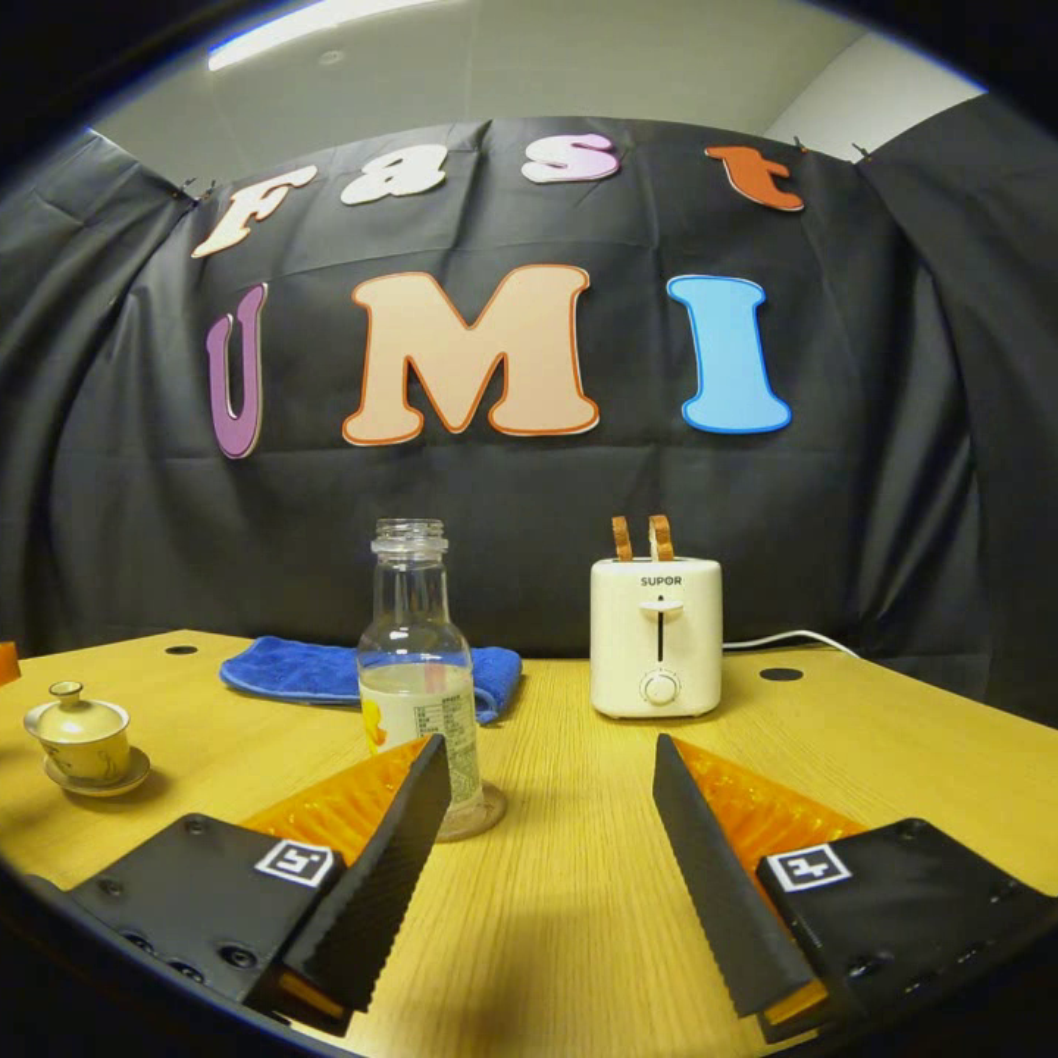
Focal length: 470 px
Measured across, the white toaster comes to 11 cm.
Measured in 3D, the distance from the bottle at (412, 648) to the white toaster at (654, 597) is 23 cm.
